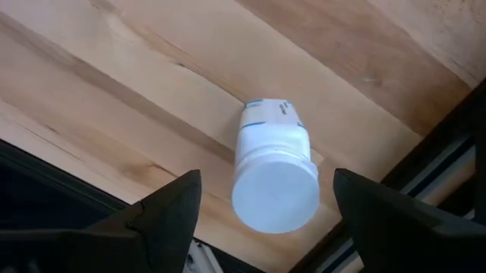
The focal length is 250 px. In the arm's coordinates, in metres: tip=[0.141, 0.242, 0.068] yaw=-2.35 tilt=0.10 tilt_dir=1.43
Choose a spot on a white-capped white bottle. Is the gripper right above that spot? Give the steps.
White-capped white bottle: at (274, 178)
Where the gripper would land: (271, 178)
Offset right in the picture: about 0.001 m
Offset up in the picture: about 0.004 m
Picture right, in the arm's axes = (cos(yaw), sin(yaw)) = (cos(-2.35), sin(-2.35)) = (-0.703, -0.711)
Picture up, in the arm's axes = (-sin(yaw), cos(yaw)) = (0.711, -0.703)
Move = offset right * picture right + offset up * picture up = 0.001 * (-0.703, -0.711) + 0.004 * (0.711, -0.703) = (0.002, -0.004) m
Goal = tip + move = (0.141, 0.242) + (0.002, -0.004) = (0.143, 0.238) m
Length of the move = sqrt(0.002^2 + (-0.004)^2) = 0.004 m
Lined up (within 0.02 m)? 0.004 < 0.02, so yes
